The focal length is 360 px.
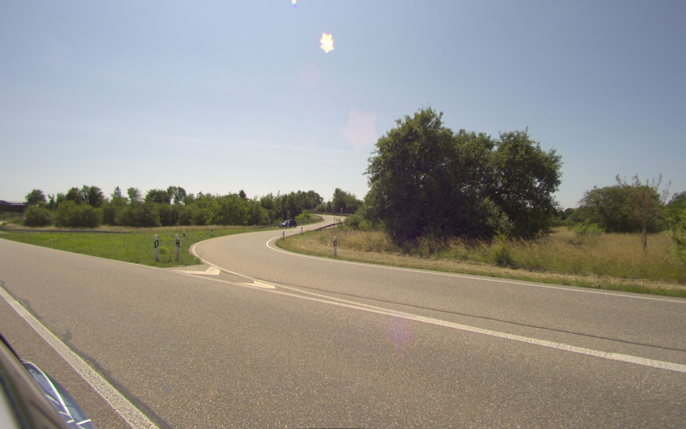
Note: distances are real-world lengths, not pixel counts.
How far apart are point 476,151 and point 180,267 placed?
1962 centimetres

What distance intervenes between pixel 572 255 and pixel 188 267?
1356cm

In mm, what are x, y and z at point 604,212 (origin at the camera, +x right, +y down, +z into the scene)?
(29460, -63, 39380)

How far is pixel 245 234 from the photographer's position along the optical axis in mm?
45342

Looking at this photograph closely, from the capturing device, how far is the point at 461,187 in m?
22.5

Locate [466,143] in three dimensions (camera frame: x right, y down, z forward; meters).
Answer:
(8.65, -4.53, 23.95)

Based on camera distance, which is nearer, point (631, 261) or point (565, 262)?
point (631, 261)

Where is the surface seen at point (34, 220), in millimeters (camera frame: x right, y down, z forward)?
(-66361, 1476, 78017)

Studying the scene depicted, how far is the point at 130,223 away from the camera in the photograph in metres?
77.3

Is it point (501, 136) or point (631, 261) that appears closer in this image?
point (631, 261)

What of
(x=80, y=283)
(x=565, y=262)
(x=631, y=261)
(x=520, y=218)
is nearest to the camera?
(x=80, y=283)

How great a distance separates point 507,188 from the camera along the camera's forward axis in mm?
22724

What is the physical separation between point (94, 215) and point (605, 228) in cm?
8202

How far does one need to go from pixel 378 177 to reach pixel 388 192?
90.2 inches

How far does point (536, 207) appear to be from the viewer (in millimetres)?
22804

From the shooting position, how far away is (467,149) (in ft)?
79.8

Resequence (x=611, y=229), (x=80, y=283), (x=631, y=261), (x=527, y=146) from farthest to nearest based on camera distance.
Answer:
1. (x=611, y=229)
2. (x=527, y=146)
3. (x=631, y=261)
4. (x=80, y=283)

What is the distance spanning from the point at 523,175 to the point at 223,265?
17484 millimetres

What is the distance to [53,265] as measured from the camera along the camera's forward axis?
1266cm

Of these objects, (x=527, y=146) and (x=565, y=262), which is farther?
(x=527, y=146)

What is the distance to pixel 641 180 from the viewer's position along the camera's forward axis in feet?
46.1

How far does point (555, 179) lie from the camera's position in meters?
21.7

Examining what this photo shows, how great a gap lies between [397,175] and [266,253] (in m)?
9.79
